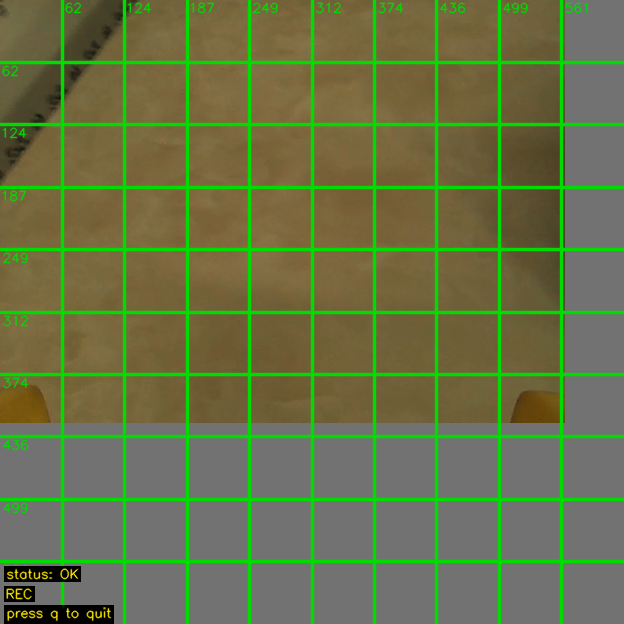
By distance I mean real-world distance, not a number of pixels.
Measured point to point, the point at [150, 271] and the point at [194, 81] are 13.8 cm apart.
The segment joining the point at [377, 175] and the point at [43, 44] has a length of 30.3 cm.
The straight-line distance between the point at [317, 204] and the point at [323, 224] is 1.3 cm.
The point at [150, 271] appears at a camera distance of 21.3 cm.
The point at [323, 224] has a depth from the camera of 20.8 cm.
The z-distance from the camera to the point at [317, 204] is 21.6 cm.
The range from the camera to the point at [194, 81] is 29.7 cm.
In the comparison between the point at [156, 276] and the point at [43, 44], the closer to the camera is the point at [156, 276].
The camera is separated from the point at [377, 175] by 21.9 cm.
